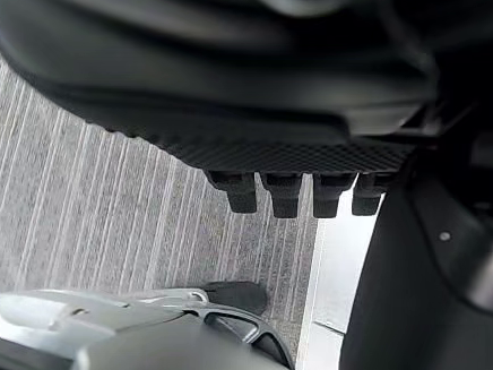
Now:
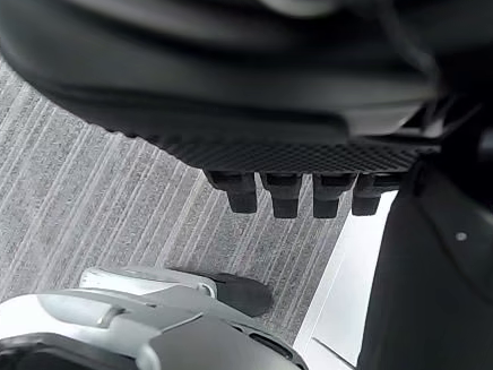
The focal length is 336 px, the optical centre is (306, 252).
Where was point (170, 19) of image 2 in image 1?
on the gripper
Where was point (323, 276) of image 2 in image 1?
[313, 260]
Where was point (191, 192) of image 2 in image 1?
[161, 212]
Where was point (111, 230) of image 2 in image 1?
[93, 268]
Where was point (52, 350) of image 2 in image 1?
on the gripper
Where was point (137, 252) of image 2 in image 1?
[123, 283]
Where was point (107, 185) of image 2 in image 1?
[78, 225]
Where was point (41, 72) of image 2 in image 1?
on the gripper
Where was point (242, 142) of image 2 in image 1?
on the gripper
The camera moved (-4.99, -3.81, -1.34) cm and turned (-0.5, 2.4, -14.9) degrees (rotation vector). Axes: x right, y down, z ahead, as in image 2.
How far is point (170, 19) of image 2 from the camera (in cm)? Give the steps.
Same point in image 1: it moves with the camera, so can't triangulate
Estimated depth ≈ 4.3 cm
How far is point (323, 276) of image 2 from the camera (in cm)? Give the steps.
Same point in image 1: (313, 260)
Lens distortion: small
With the camera's turn undone = (313, 260) rotated by (0.5, -2.4, 14.9) degrees = (297, 257)
Disparity in x = 297 - 323 = -26 px
Pixels from centre = 297 - 306 = -9 px
Depth = (focal length × move right - pixels from centre × move ahead) / disparity = (336 × (-4.99) - (-9) × (-1.34)) / (-26) = (-1676.64 - 12.06) / (-26) = -1688.7 / (-26) = 65.0 cm
